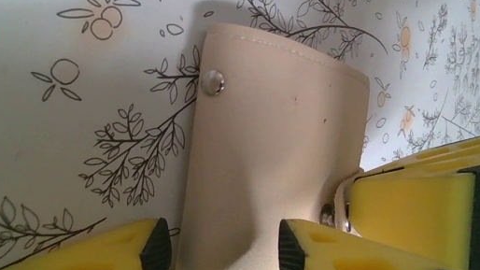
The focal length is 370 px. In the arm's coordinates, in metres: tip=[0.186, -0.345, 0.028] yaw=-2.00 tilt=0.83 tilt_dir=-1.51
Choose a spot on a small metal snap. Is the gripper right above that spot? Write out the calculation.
Small metal snap: at (214, 80)
Where the gripper would land: (223, 235)
Error right in the image ≈ 0.002 m
Error up in the image ≈ 0.039 m
Image right, in the arm's axes = (cos(yaw), sin(yaw)) = (cos(-2.00), sin(-2.00)) = (-0.416, -0.909)
Image up, in the arm's axes = (-sin(yaw), cos(yaw)) = (0.909, -0.416)
Move = error right · image right + error up · image up = 0.002 · (-0.416, -0.909) + 0.039 · (0.909, -0.416) = (0.035, -0.018) m
New position = tip + move = (0.186, -0.345) + (0.035, -0.018) = (0.221, -0.363) m
Distance to move = √(0.035² + (-0.018)²) = 0.039 m
Lined up (within 0.02 m)? 0.039 ≥ 0.02, so no
